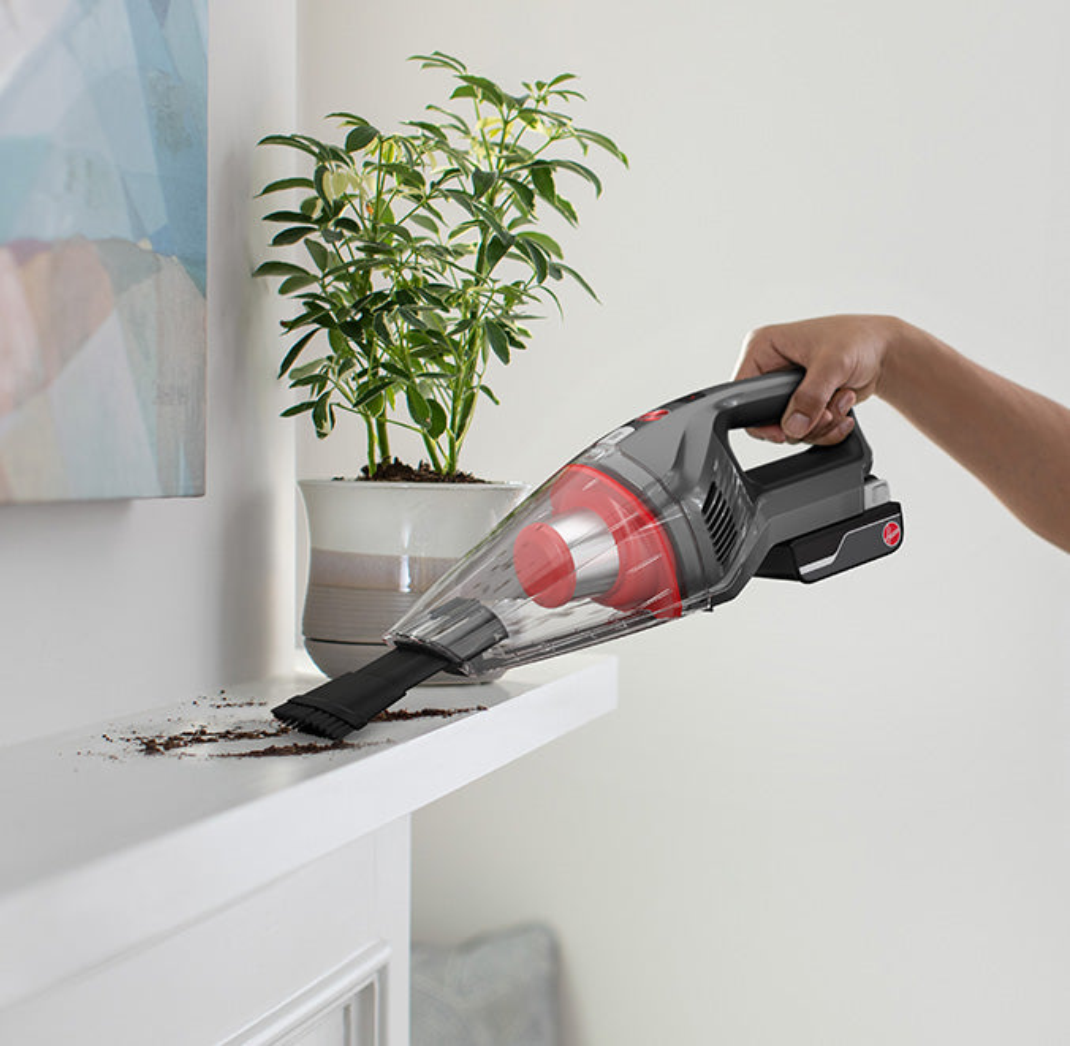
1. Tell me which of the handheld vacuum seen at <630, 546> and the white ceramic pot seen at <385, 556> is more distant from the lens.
The white ceramic pot.
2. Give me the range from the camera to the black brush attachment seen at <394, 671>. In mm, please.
I'd say 1132 millimeters.
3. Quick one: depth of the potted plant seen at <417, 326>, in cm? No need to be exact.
Close to 139 centimeters.
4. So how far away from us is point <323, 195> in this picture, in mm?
Maybe 1378 millimeters.
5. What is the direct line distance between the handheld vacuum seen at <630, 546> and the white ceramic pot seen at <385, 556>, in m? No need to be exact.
Roughly 0.28 meters.
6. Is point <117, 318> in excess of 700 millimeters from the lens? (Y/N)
Y
